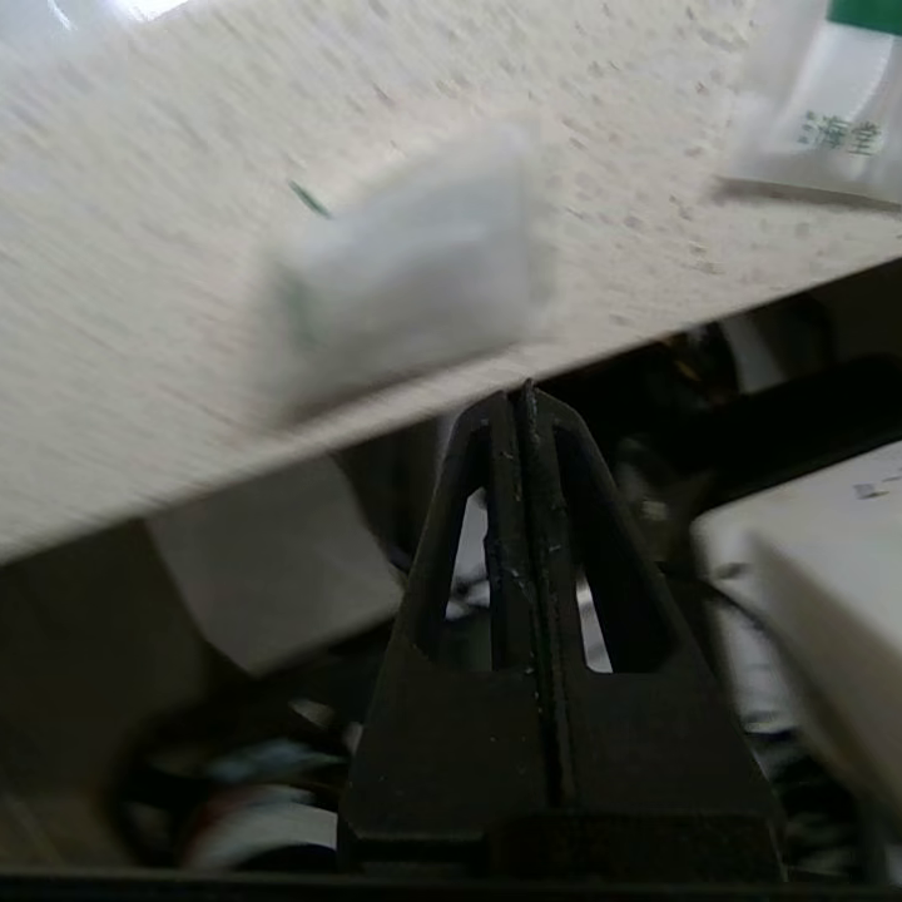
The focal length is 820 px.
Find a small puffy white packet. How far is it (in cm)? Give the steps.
Location: (412, 286)
Edge pixels: (282, 306), (534, 226)
Apparent size = sqrt((534 - 282)^2 + (306 - 226)^2) = 264 px
Actual size: about 7.9 cm
Depth = focal length * actual size / apparent size = 820 * 7.9 / 264 = 24.5 cm
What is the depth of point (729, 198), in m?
0.249
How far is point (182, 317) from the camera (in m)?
0.241
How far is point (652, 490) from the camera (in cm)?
42.5
